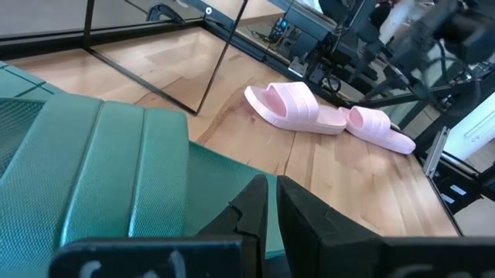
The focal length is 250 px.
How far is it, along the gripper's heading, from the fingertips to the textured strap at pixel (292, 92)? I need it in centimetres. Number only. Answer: 39.4
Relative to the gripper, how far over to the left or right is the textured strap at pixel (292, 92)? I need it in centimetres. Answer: right: 7.2
